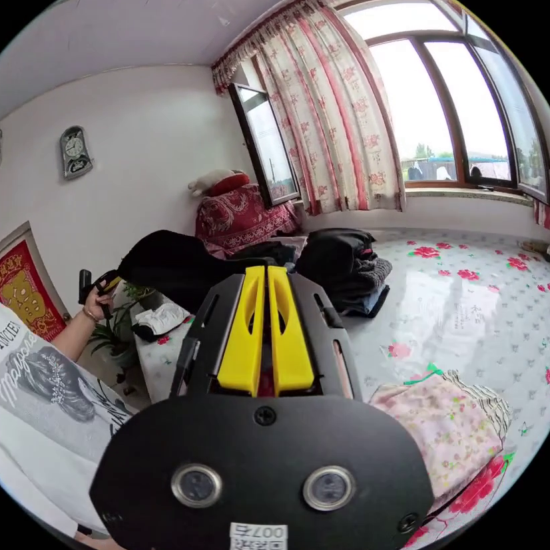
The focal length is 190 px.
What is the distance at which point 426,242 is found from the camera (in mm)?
1245

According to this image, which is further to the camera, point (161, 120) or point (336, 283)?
point (161, 120)

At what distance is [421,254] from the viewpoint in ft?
3.687

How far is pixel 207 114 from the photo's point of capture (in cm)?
171.5

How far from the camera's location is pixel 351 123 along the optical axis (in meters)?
1.272

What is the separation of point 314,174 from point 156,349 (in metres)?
1.966

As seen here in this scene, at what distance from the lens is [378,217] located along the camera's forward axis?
1.590 metres

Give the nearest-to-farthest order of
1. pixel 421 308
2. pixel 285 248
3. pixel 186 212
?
pixel 421 308 → pixel 285 248 → pixel 186 212

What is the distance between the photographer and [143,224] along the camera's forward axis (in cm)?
150.2

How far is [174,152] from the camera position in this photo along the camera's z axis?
5.108 feet

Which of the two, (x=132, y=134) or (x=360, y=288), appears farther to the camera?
(x=132, y=134)

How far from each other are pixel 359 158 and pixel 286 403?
1874 mm

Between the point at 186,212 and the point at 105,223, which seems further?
the point at 186,212

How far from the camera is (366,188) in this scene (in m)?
1.478

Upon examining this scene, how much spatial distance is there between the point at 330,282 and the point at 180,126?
224.3cm

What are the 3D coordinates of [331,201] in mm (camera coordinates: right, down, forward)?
(574, -725, 1750)

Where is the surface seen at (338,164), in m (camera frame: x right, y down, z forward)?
(0.605, -1.015, 1.520)

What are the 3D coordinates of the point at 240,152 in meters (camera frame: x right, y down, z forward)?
(-0.413, -1.571, 2.094)

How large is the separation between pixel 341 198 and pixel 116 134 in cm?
235.5

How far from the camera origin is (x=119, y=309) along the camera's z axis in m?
1.272

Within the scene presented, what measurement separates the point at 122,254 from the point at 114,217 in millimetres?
366

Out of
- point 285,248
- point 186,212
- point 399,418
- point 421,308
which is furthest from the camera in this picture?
point 186,212

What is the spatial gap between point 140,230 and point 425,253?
2431 millimetres
